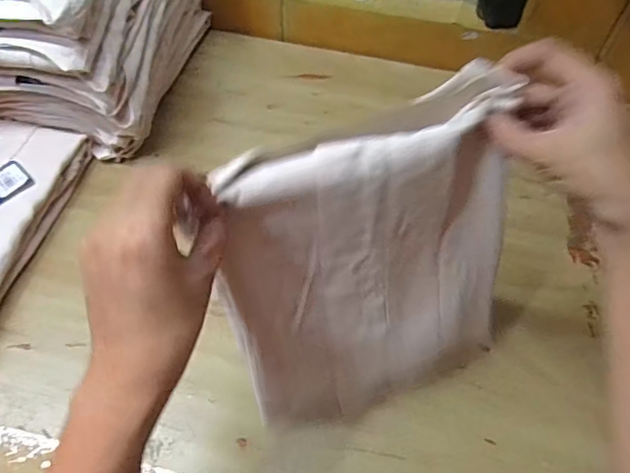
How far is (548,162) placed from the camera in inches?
11.72

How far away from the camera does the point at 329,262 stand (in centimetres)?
33.9

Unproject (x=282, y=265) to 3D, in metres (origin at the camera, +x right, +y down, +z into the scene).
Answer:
(-0.021, 0.018, 0.330)

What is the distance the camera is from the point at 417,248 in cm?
35.6

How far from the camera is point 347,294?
0.360 m

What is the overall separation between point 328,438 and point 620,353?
23.5 cm

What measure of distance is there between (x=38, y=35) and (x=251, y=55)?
0.291 m

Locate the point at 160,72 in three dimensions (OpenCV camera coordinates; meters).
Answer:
(-0.185, -0.197, 0.621)

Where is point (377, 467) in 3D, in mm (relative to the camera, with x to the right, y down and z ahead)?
(51, 188, 423)

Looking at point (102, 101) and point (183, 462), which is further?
point (102, 101)

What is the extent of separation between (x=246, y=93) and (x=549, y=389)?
0.485m

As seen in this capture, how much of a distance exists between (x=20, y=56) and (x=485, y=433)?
1.775ft

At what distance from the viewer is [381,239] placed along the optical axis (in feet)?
1.101

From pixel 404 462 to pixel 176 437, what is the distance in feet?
0.620

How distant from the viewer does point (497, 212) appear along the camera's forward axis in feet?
1.186

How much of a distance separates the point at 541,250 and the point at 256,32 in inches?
18.76

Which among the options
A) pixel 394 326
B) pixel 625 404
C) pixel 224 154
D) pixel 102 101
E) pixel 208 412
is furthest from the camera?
pixel 224 154

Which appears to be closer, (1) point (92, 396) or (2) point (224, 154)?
(1) point (92, 396)

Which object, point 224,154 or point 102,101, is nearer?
point 102,101

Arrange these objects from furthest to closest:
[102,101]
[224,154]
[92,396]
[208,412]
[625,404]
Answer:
1. [224,154]
2. [102,101]
3. [208,412]
4. [625,404]
5. [92,396]

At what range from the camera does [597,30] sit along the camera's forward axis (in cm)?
62.3

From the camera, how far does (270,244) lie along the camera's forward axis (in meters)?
0.315

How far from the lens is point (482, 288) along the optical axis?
401 millimetres
